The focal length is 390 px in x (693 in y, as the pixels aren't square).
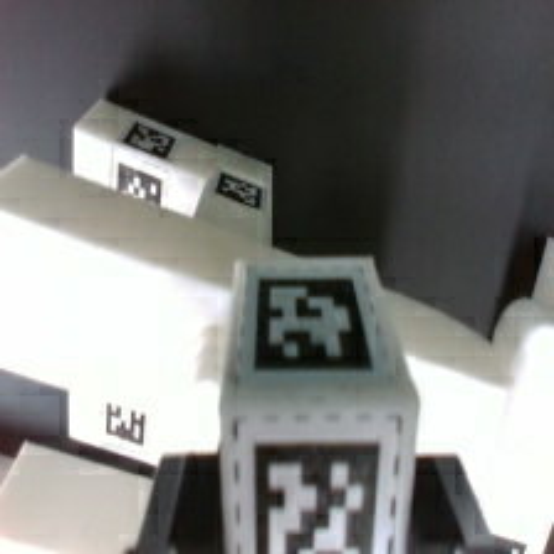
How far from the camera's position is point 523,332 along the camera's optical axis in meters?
0.138

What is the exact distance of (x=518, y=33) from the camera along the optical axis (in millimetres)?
200

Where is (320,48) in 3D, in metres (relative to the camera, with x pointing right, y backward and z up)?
(0.020, -0.200, 0.065)

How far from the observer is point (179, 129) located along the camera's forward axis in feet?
0.685

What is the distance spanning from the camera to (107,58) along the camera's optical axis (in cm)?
20.0

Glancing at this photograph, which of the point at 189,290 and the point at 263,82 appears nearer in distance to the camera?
the point at 189,290

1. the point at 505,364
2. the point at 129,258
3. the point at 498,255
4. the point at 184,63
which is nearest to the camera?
the point at 129,258

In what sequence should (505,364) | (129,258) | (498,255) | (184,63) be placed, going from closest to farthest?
1. (129,258)
2. (505,364)
3. (184,63)
4. (498,255)

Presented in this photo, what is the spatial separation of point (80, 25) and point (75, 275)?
0.111 metres

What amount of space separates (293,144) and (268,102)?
1.8cm

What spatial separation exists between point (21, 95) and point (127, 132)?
63 mm

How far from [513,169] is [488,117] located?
0.91 inches

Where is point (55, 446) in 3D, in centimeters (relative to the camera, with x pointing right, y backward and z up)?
(-14.4, -25.0, -6.2)

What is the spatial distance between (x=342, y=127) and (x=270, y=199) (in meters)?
0.050

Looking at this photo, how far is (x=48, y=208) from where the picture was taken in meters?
0.123

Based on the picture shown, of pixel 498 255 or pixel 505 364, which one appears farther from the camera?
pixel 498 255

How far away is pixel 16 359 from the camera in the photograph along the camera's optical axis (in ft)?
0.412

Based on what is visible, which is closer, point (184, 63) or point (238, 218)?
point (238, 218)

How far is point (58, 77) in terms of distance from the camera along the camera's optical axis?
0.662 ft

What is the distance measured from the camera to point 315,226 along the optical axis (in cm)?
22.1

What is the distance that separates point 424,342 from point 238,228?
7.3 centimetres

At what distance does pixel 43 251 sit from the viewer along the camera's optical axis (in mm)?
118

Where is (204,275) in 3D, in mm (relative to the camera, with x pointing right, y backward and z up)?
(-25, -125, -1)
